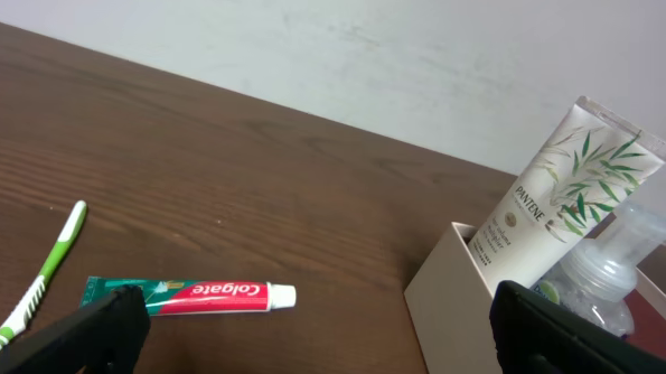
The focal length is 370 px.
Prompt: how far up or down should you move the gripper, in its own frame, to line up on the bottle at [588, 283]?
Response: 10 cm down.

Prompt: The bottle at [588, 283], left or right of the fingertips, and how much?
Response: 18 cm to the right.

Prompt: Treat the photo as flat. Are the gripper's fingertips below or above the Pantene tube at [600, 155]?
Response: Below.

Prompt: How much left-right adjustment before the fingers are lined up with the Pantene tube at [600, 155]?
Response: 17 cm to the right.

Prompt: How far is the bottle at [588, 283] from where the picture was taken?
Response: Approximately 24 cm.

